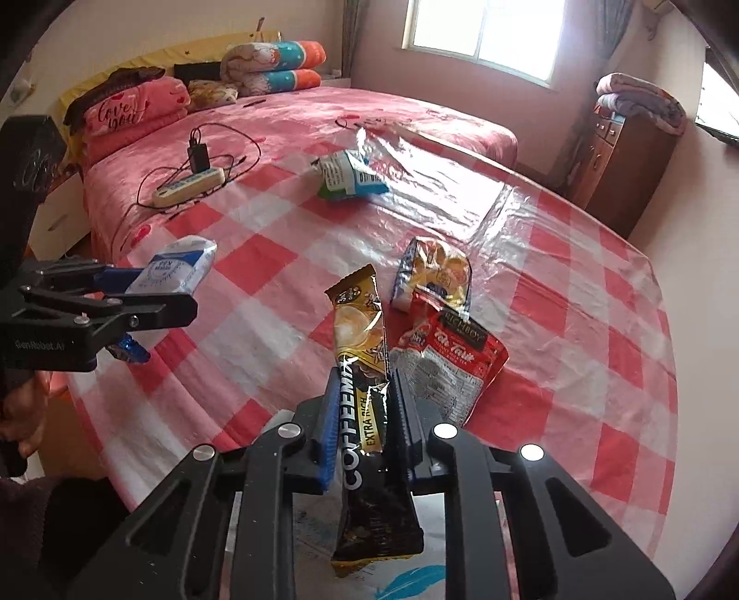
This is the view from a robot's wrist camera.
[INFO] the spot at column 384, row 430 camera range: 9.8 cm
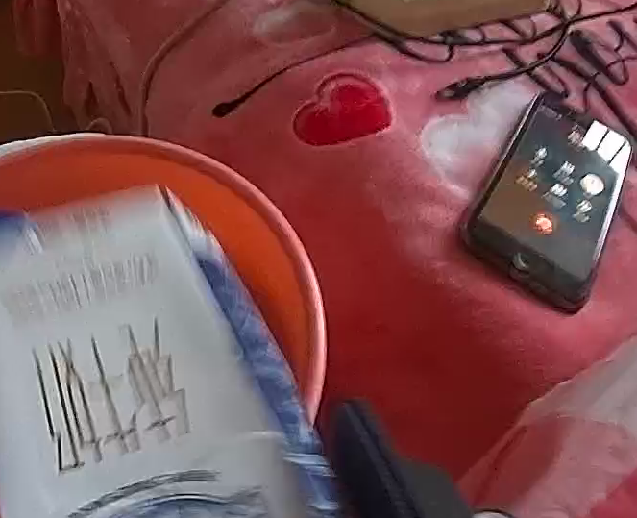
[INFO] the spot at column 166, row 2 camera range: 42.8 cm
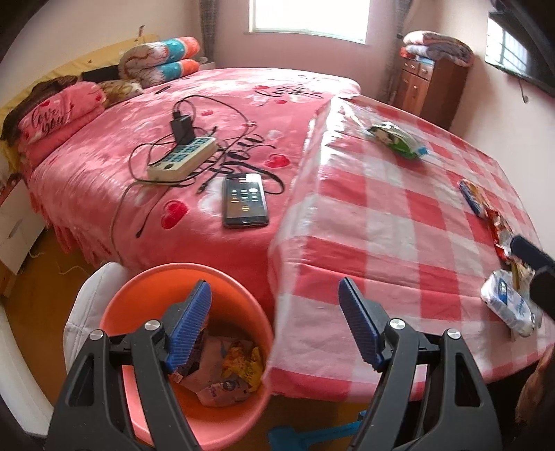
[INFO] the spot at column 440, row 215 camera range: 20.9 cm
